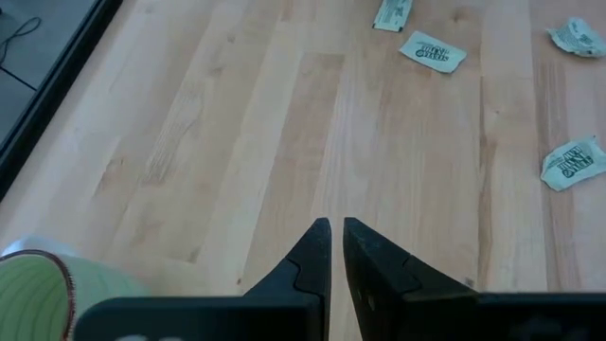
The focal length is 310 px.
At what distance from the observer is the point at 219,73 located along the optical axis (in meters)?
0.362

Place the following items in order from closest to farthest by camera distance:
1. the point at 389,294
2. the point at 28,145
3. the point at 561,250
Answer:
the point at 389,294 → the point at 561,250 → the point at 28,145

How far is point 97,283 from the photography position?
0.195 m

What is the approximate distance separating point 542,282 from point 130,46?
515mm

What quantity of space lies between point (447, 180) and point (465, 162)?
2.4cm

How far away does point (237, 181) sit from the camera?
11.84 inches

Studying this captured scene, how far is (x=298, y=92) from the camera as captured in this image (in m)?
0.331

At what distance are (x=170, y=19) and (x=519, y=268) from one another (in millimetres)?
486

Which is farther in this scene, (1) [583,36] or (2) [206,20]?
(2) [206,20]

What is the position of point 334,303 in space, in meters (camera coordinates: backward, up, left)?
(-0.243, -0.103, -0.023)

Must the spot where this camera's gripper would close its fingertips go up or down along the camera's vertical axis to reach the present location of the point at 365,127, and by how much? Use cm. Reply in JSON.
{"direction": "up", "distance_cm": 6.5}

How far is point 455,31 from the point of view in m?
0.330

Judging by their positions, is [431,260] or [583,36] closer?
[431,260]

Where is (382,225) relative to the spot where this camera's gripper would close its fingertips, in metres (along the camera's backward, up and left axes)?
(-0.151, -0.025, -0.055)

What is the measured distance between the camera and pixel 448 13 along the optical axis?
341 millimetres

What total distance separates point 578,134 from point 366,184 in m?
0.187

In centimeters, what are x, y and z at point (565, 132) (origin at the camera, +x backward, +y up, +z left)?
(-26.7, 3.7, -22.9)

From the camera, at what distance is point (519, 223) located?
24.4cm

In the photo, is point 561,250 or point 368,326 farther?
point 561,250

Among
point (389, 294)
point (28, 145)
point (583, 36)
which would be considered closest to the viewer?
point (389, 294)

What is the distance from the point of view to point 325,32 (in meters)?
0.360

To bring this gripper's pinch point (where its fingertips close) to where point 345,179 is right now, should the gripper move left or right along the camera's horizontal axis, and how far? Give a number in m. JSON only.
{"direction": "right", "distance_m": 0.027}

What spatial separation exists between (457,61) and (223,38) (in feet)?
0.901

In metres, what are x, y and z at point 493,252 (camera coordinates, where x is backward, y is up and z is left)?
(-0.238, -0.062, -0.148)

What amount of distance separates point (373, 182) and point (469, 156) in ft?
0.288

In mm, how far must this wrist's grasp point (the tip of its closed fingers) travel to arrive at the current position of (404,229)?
167

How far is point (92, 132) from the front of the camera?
1.175 ft
